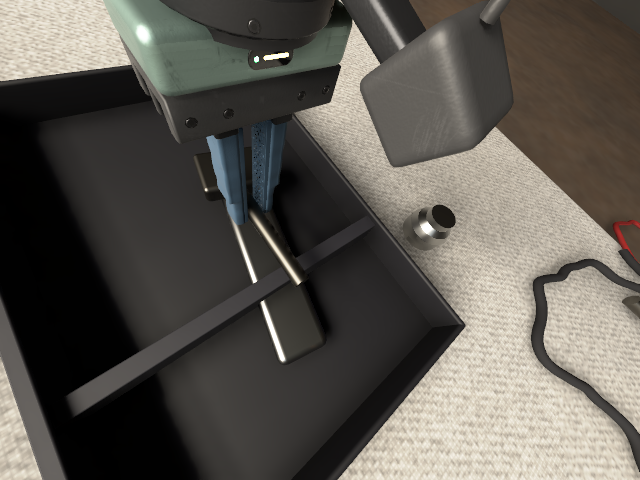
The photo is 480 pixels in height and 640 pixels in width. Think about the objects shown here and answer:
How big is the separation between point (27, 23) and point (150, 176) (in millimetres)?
303

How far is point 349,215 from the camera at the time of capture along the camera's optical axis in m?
0.298

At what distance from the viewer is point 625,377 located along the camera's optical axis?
32.0cm

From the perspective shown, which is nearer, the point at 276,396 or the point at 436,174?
the point at 276,396

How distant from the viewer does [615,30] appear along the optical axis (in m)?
1.253

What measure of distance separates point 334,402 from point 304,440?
3.7 cm

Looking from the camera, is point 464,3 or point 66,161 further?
point 464,3

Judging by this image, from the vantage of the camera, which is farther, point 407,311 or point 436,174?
point 436,174

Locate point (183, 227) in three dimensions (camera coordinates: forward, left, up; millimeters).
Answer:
(248, 143, 13)

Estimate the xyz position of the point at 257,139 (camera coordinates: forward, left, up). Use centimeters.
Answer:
(14.8, 3.9, 6.3)

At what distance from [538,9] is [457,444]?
168.2 cm

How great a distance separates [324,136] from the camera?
0.367 metres

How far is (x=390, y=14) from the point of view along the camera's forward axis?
5.1 centimetres

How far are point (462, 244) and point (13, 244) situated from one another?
0.488m

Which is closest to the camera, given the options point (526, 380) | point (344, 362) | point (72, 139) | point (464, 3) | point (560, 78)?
point (344, 362)

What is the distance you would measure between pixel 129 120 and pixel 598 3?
257.2 centimetres

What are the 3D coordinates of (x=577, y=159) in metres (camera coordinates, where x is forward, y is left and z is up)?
(0.567, -0.618, 0.193)

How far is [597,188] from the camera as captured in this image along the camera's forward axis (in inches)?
21.04

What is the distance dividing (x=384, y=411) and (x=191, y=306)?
189 mm

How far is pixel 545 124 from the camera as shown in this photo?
1.972 feet

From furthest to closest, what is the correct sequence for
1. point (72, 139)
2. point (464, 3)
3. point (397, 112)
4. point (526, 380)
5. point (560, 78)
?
point (464, 3), point (560, 78), point (526, 380), point (72, 139), point (397, 112)

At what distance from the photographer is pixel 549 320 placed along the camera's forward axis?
12.90 inches

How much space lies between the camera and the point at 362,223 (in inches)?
10.33
